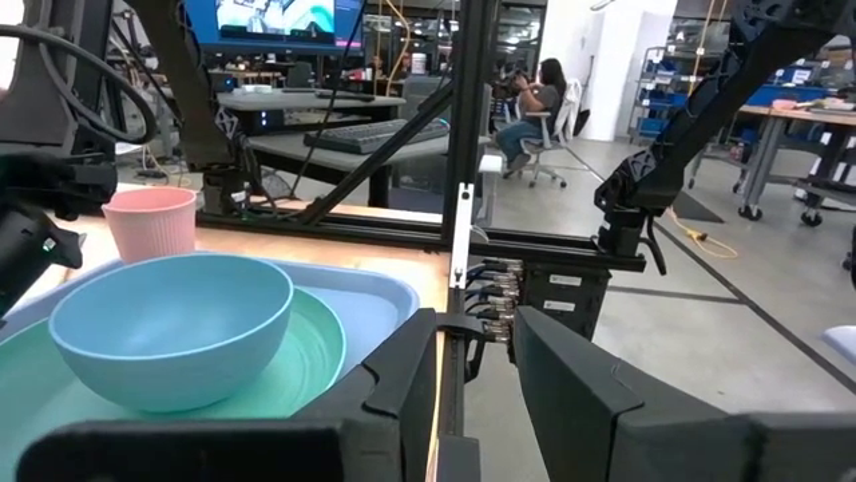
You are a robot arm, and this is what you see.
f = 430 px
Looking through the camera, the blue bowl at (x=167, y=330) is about 34.9 cm away.
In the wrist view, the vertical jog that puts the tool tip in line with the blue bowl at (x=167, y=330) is 12.8 cm down.
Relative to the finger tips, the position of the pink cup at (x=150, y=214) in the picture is higher.
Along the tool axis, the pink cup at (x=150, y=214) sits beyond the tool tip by 28.8 cm.
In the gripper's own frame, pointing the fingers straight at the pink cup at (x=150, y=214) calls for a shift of 27.3 cm left and 5.5 cm down.
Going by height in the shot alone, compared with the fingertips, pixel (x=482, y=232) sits higher.
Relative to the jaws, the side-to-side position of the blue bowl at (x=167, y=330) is 22.5 cm left.
